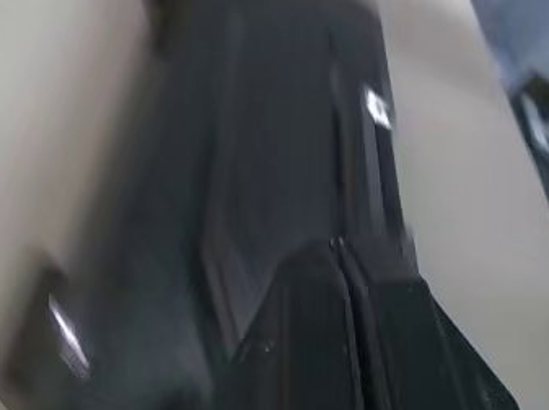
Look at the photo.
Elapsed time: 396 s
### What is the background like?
It is mostly a plain, pale beige or off-white surface.

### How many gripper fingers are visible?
Two fingers.

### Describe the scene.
The photo is blurred and shows a large, dark shape running up the middle, with bright glints on its left and right. Black gripper fingers reach in from the bottom edge. Pale areas lie on both sides, and there is a bluish patch in the upper right corner.

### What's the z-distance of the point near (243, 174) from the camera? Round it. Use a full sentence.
The depth of the point near (243, 174) is 16 centimetres.

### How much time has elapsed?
396 seconds have elapsed.

